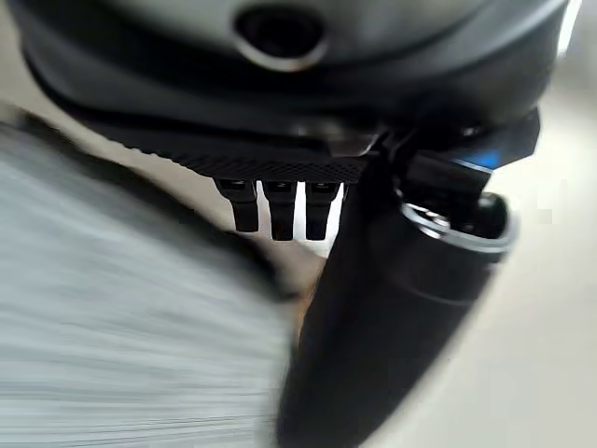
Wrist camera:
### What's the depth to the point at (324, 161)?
I'd say 7.3 centimeters.

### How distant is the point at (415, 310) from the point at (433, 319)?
I get 0.5 centimeters.

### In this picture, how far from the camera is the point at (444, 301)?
The camera is 7.3 centimeters from the point at (444, 301).

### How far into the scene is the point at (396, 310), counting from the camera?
The depth is 7.9 centimeters.

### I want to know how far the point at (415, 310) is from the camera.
Estimated at 7.7 centimeters.

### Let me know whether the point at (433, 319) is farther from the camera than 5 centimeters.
yes

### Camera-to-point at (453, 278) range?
That's 7.0 centimeters.

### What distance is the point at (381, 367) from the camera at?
Around 8.9 centimeters.

